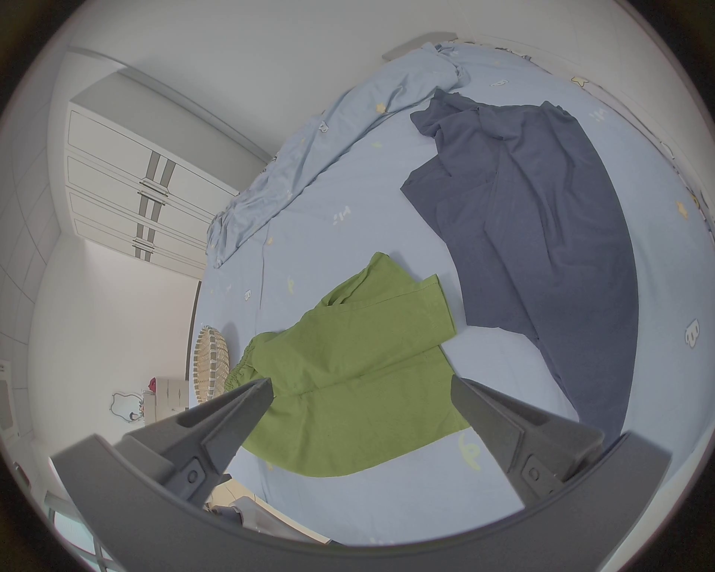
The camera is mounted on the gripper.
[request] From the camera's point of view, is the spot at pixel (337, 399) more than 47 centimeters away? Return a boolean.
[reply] false
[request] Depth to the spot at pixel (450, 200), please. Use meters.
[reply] approx. 0.265 meters
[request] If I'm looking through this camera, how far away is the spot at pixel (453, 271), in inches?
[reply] approx. 9.6 inches
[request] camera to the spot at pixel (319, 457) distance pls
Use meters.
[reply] approx. 0.258 meters
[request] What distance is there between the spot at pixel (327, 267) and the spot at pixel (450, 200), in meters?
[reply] approx. 0.257 meters
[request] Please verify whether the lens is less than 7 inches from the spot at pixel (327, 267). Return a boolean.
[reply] false
